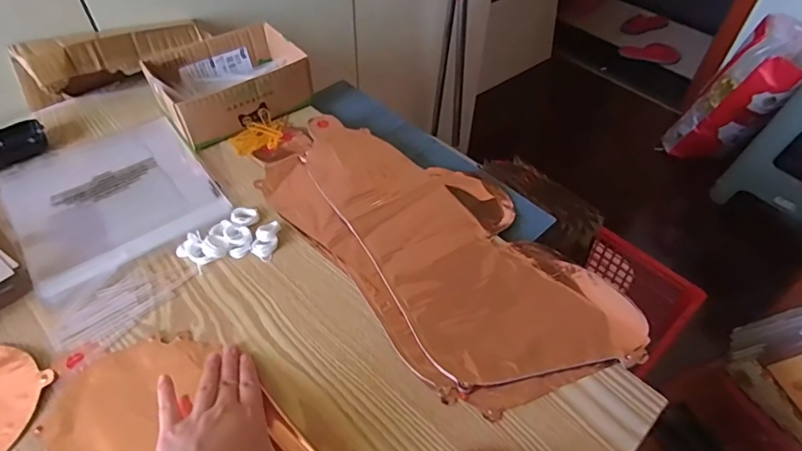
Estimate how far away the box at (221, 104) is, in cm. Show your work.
Edges: (161, 108), (303, 50)
True size ≈ 20.4 cm
Size in the image = √((303 − 161)² + (108 − 50)²) = 153 px
Focal length ≈ 500 px
Distance = focal length × true size ÷ size in the image = 500 × 20.4 ÷ 153 = 66.7 cm
